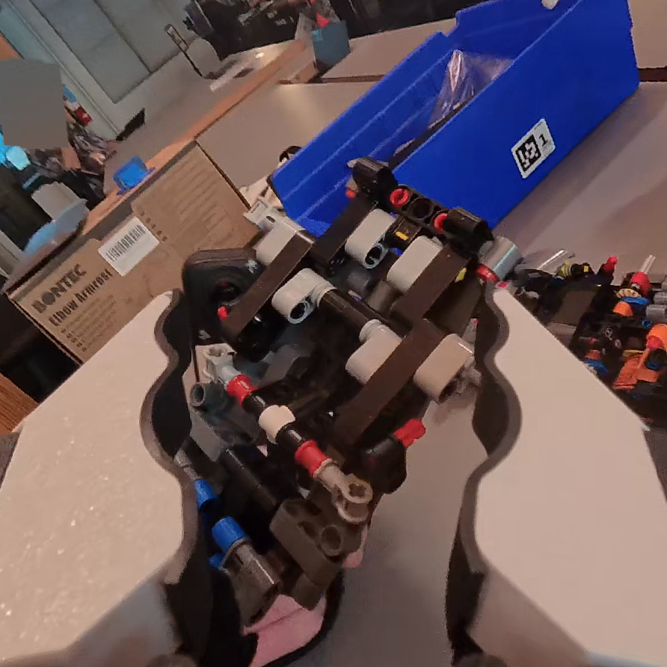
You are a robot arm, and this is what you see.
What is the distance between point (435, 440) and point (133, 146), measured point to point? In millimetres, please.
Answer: 2399 millimetres
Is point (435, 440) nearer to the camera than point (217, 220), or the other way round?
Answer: point (435, 440)
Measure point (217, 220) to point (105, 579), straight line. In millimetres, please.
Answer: 721 millimetres
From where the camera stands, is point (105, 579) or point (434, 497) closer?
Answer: point (105, 579)
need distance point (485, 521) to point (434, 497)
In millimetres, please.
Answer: 272 millimetres
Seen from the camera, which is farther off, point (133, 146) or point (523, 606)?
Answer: point (133, 146)
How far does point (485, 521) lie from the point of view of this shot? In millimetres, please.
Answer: 75 millimetres
